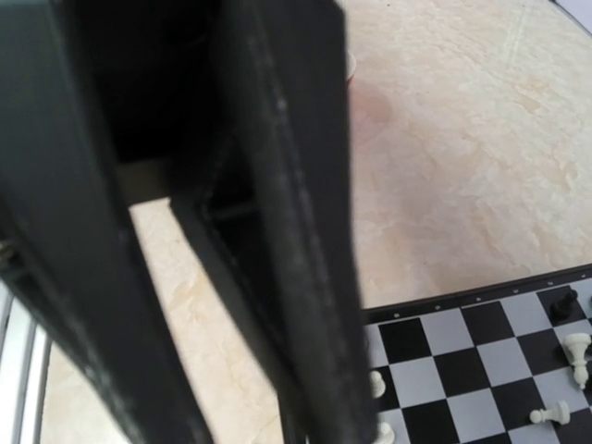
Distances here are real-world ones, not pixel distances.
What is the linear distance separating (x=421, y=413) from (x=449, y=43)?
0.500 metres

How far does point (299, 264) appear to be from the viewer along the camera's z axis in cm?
6.8

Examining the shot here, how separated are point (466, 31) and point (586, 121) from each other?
0.226m

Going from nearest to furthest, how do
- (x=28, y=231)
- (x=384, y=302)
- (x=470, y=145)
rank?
(x=28, y=231) < (x=384, y=302) < (x=470, y=145)

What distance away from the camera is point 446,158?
1.506 feet

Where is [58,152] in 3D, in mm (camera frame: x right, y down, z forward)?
(-27, -8, 52)

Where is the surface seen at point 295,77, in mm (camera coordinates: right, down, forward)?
(1, -22, 71)

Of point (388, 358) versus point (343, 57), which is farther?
point (388, 358)

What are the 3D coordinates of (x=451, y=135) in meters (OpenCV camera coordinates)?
(0.170, -0.092, 0.480)

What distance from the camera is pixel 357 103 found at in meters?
0.525

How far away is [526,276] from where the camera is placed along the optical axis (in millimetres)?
365

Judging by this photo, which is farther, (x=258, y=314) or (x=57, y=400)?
(x=57, y=400)

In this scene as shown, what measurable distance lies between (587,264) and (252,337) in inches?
15.06

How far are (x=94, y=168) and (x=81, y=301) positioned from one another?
1.5cm

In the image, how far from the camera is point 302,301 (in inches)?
2.71

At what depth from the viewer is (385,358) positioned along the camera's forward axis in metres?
0.315

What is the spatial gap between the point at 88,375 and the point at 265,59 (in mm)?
59

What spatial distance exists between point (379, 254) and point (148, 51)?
0.334m

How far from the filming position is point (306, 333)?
0.070 metres

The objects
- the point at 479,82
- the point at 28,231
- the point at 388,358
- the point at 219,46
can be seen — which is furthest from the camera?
the point at 479,82

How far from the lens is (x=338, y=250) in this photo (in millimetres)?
69

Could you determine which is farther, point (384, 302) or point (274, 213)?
point (384, 302)

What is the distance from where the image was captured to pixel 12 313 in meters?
0.370
